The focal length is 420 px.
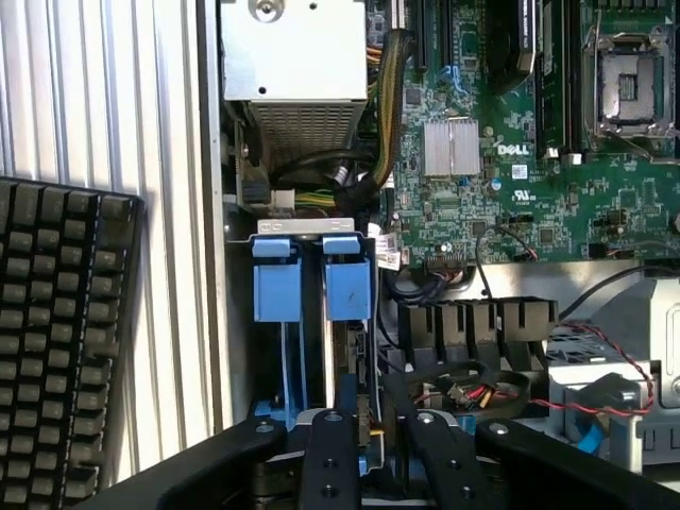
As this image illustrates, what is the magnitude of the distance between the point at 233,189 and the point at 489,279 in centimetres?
23.8

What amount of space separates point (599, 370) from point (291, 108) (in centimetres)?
25.1

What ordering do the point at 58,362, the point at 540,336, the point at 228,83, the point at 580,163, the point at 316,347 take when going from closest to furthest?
the point at 228,83, the point at 316,347, the point at 540,336, the point at 58,362, the point at 580,163

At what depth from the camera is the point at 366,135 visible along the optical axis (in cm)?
32.4

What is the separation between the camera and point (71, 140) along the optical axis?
1.102ft

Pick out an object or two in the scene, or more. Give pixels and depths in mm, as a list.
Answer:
- black keyboard (58,320): 311 mm
- disk (347,293): 196 mm

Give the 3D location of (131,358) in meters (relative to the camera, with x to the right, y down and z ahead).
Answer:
(-0.173, 0.082, 0.346)

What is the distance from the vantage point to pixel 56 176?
33.6cm

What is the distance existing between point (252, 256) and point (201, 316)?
0.551 feet

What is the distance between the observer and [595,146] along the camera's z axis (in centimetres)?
34.8

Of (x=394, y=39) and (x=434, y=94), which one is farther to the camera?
(x=434, y=94)

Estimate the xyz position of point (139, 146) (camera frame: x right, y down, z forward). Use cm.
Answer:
(-16.4, -9.3, 34.1)

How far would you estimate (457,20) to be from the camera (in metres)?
0.335

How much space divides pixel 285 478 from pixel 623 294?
0.957ft

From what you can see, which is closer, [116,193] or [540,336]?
[540,336]

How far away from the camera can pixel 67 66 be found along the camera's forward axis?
33.4 centimetres

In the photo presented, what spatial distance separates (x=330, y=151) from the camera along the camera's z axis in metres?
0.247

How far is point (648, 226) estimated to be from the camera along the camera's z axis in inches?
13.98
